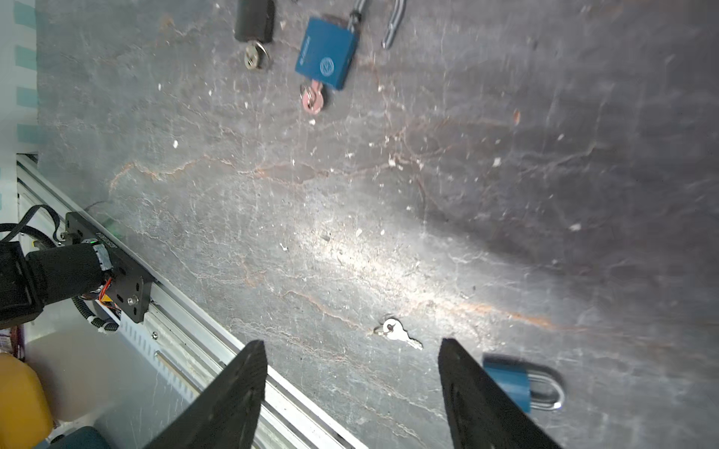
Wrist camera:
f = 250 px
- If the dark padlock were knocked directly away from the small silver key located at x=393, y=329, would it slide toward the right or left edge of the picture?
A: left
B: right
- A
- To move the view from the dark padlock over to the small silver key located at x=393, y=329, should the frame pan right or left?
A: left
B: right
- B
- A horizontal line sweeps down the photo from the top edge. Which of the dark padlock or the small silver key located at x=393, y=329 does it touch first?
A: the dark padlock
B: the small silver key
- A
